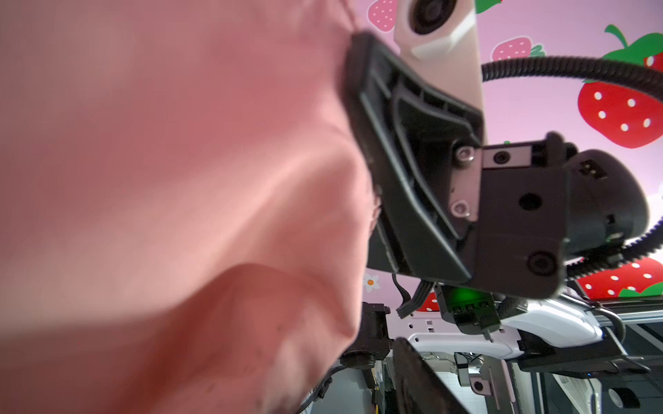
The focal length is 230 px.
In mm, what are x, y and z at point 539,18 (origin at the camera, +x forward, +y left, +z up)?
(457, -428, 365)

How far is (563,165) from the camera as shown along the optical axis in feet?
0.30

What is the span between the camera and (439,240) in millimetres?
72

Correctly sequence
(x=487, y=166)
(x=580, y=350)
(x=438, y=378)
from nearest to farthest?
(x=438, y=378)
(x=487, y=166)
(x=580, y=350)

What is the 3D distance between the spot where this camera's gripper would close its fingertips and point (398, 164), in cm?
7.6

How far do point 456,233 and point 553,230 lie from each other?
0.04 metres

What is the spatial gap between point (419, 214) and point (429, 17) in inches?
4.35

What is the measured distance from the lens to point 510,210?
0.09 meters

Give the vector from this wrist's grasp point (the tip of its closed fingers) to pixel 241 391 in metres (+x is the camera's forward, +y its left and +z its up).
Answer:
(-0.039, 0.018, 0.012)

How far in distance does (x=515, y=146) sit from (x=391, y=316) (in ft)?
1.05

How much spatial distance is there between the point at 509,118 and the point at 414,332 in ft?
1.58

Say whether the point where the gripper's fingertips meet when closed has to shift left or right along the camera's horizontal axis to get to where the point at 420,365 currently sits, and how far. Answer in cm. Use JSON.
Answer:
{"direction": "right", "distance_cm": 3.3}

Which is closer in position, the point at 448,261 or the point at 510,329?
the point at 448,261

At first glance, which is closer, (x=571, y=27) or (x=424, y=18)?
(x=424, y=18)

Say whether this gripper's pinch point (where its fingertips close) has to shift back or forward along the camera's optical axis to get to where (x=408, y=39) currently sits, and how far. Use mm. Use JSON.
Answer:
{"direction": "forward", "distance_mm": 27}

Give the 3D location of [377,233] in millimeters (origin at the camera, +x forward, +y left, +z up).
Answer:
(81, -19, -5)

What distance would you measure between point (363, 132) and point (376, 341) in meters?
0.37

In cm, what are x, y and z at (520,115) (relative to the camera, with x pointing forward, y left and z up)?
(50.2, -43.1, 20.7)

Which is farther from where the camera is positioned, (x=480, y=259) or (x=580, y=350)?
(x=580, y=350)

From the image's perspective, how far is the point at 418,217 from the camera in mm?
67

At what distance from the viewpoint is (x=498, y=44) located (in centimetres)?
48.3

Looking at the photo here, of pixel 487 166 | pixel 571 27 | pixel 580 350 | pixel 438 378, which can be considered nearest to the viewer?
pixel 438 378

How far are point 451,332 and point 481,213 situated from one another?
0.32 meters

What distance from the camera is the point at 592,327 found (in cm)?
28.3

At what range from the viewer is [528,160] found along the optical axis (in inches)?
3.89

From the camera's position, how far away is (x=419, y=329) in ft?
1.15

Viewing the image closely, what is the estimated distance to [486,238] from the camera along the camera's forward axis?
8.8cm
